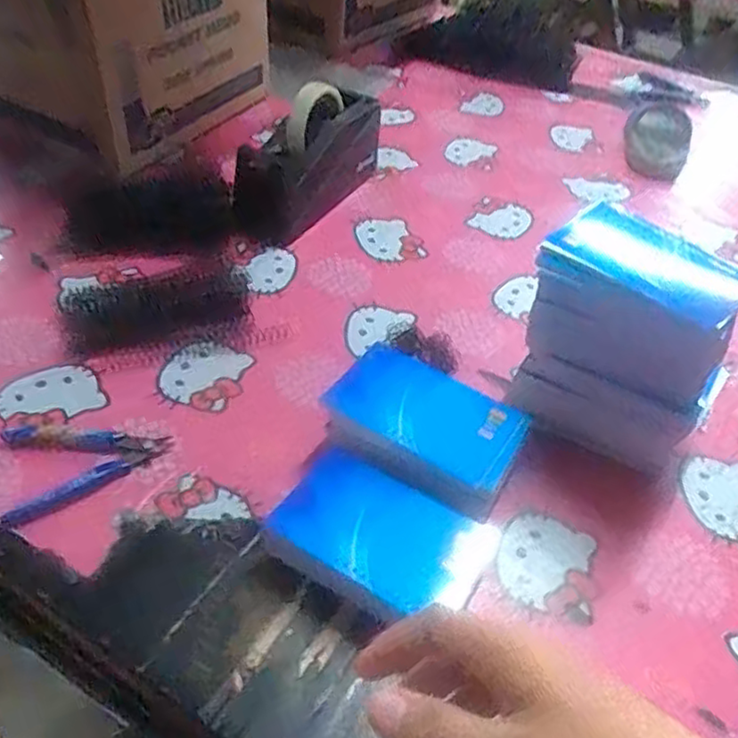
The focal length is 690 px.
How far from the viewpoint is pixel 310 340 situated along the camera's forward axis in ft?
2.103

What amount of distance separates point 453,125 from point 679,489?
693mm

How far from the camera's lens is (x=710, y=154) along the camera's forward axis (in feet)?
3.289

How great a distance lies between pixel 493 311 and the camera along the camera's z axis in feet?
2.292

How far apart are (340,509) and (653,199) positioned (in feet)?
2.234

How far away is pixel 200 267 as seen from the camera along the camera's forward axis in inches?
27.89

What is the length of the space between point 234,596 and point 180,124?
0.633 m

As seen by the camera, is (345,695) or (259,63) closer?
(345,695)

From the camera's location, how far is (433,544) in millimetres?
458

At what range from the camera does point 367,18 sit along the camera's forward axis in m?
1.205

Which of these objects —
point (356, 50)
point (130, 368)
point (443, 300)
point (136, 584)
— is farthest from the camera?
point (356, 50)

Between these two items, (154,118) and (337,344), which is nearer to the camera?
(337,344)

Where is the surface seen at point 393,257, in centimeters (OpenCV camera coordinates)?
(2.7, -12.3, 76.0)

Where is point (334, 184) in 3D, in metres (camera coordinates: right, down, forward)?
(-0.040, -0.214, 0.800)

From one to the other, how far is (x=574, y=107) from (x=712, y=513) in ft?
2.520

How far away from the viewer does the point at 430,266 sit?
0.752m

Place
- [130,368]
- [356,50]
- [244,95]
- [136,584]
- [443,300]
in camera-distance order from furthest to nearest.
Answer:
[356,50]
[244,95]
[443,300]
[130,368]
[136,584]

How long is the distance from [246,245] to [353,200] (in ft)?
0.506

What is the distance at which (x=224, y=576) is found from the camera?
1.535 ft

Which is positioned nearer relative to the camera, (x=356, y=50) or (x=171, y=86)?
(x=171, y=86)

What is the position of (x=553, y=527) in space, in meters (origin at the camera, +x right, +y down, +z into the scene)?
(0.138, 0.118, 0.515)

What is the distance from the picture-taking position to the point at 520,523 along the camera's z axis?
1.679 feet

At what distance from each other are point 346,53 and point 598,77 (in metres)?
0.466
